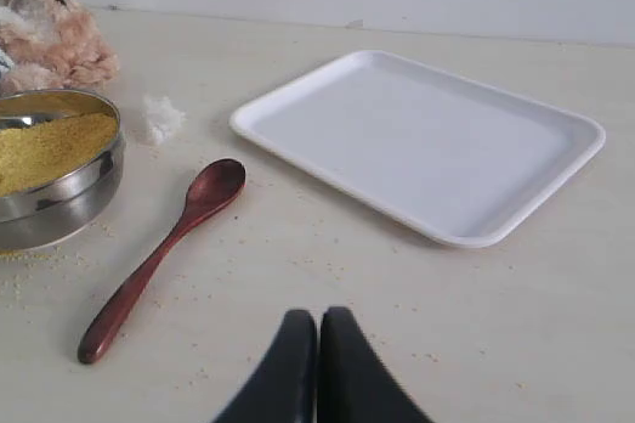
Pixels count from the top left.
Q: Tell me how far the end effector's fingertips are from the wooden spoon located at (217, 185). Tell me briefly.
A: Approximately 13.1 inches.
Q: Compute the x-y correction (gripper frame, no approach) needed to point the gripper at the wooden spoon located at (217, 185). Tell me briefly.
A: It's 2.9 inches to the left and 3.1 inches down.
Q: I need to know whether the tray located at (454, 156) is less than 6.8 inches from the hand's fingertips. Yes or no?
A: no
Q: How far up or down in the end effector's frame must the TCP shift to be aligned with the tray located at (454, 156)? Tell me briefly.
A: It's 2.6 inches down.
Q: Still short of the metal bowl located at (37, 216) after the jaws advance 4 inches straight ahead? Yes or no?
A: yes
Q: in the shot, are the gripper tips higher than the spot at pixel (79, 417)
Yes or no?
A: Yes.
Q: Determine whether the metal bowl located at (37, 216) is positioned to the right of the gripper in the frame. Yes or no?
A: no
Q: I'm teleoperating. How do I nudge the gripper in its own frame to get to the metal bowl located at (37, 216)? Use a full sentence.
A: It's 6.6 inches to the left, 2.8 inches down and 9.3 inches forward in the gripper's frame.
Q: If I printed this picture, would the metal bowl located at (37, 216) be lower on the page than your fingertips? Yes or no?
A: No.
